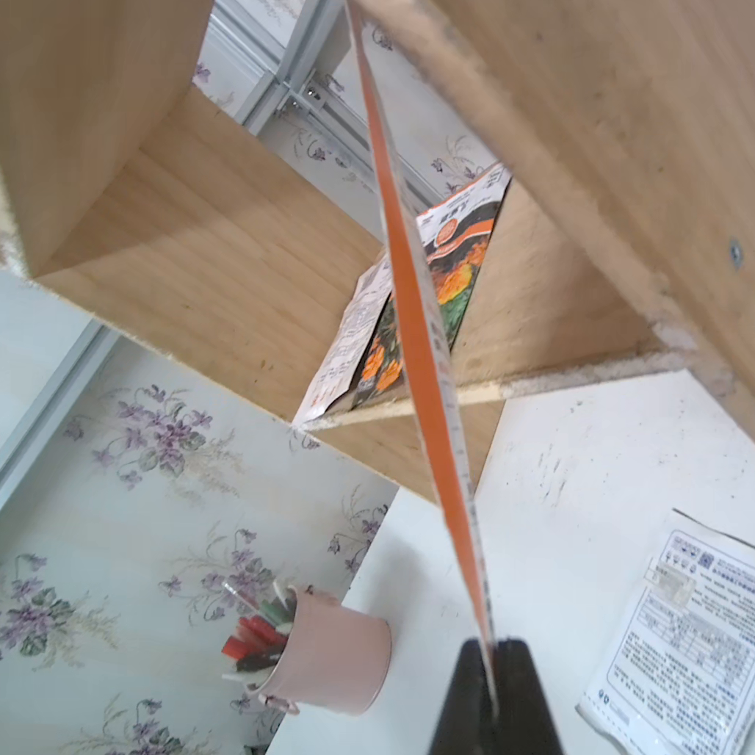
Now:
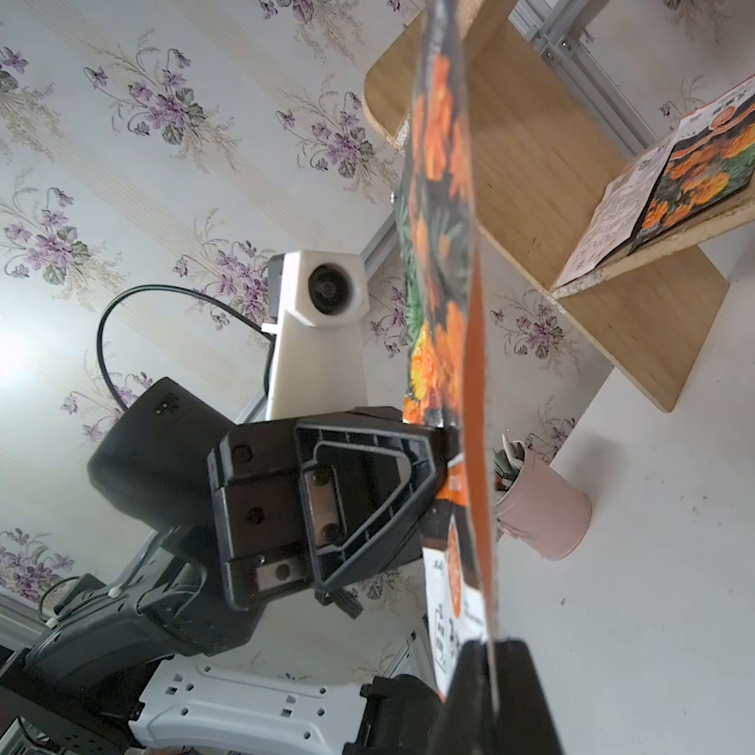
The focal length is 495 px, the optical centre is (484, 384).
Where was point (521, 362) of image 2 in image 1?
[312, 457]
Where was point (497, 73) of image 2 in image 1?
[183, 158]
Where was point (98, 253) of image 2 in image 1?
out of view
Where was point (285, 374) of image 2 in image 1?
moved
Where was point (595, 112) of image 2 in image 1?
[364, 167]
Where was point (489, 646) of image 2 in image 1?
on the gripper
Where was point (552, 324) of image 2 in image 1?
hidden
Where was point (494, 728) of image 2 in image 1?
on the gripper
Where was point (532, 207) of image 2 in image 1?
[255, 324]
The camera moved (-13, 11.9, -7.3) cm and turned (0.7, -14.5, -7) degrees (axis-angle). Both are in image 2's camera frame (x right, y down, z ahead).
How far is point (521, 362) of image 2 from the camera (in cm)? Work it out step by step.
Match in image 1: (312, 457)
Lens distortion: small
Corrected for the turn = (312, 457) rotated by (-0.7, 14.5, 7) degrees = (436, 446)
Disparity in x = 436 - 521 = -85 px
Pixels from centre = 436 - 484 = -48 px
Depth = (focal length * move right - pixels from centre * move ahead) / disparity = (495 * (-13) - (-48) * (-7.3)) / (-85) = (-6435 - 350.4) / (-85) = -6785.4 / (-85) = 79.8 cm
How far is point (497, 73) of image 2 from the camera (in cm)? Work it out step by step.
Match in image 1: (183, 158)
Lens distortion: small, but non-square pixels can throw off triangulation
Estimated depth ~ 52.8 cm
